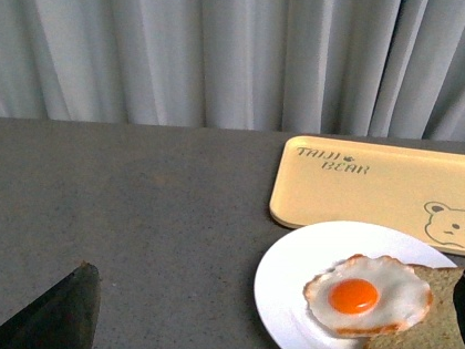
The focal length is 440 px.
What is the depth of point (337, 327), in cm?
37.4
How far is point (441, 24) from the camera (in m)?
0.602
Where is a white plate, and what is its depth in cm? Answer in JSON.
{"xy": [296, 308], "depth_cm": 40.0}
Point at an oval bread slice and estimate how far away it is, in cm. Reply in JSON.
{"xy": [440, 331], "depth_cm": 33.8}
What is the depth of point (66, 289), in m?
0.087
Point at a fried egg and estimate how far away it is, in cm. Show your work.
Location: (367, 296)
Edge pixels: (308, 303), (429, 286)
Span in pixels = sqrt((429 - 308)**2 + (303 - 286)**2) = 122 px
Actual span ~ 10.5 cm
Depth = focal length * actual span / span in pixels = 440 * 10.5 / 122 = 37.9 cm
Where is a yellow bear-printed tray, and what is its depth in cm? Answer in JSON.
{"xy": [400, 192], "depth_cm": 58.0}
